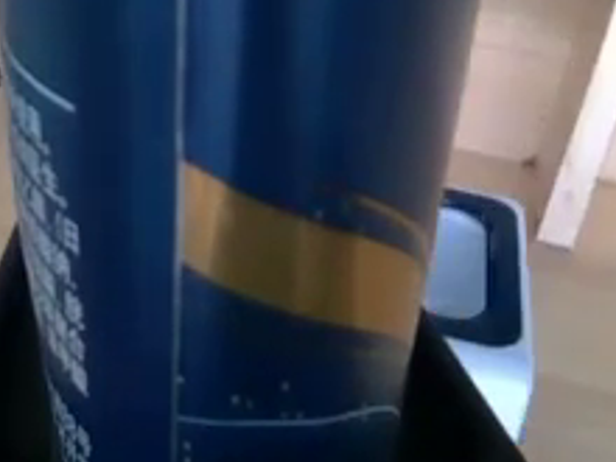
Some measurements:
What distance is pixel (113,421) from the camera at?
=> About 0.063 meters
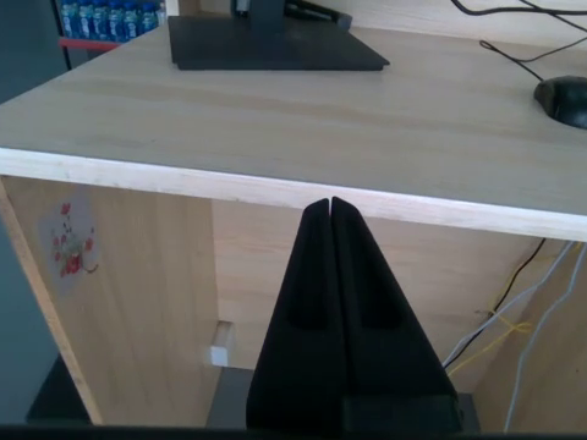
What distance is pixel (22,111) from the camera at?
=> About 0.278 meters
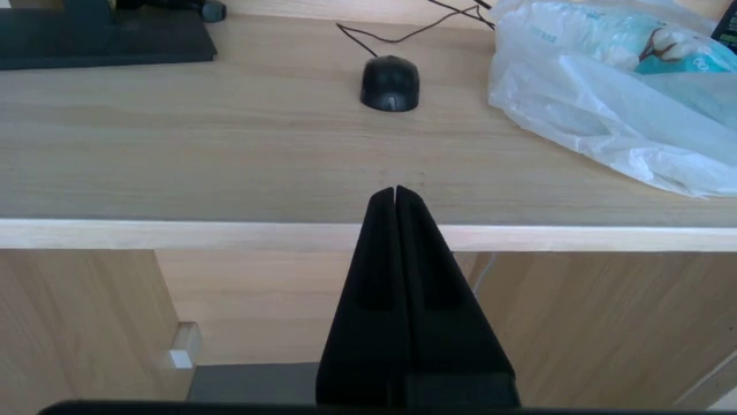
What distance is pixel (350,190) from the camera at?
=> About 0.220 meters
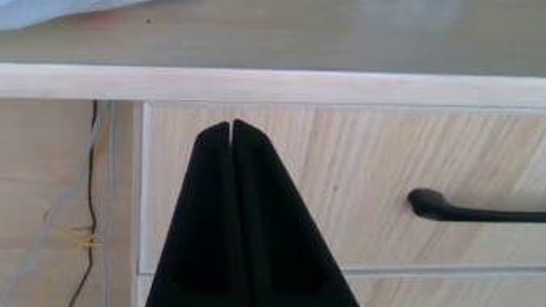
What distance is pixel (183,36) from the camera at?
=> About 0.279 meters
